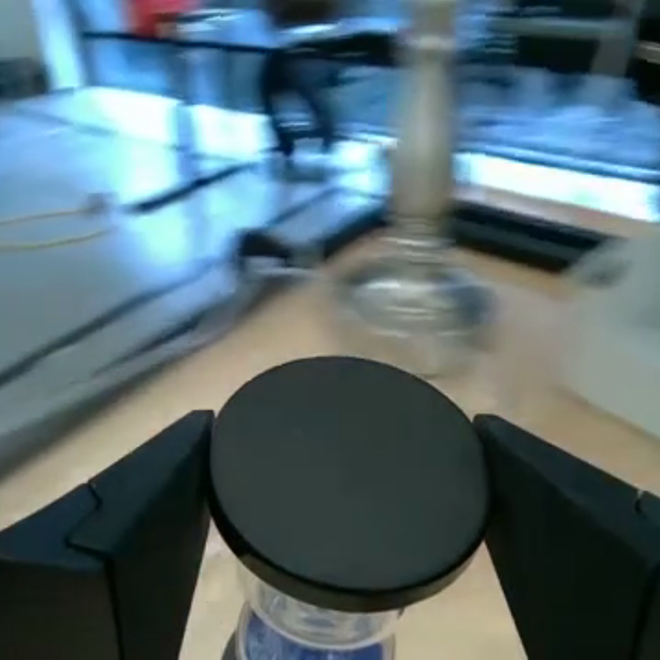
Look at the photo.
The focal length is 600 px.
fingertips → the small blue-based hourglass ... 2 cm
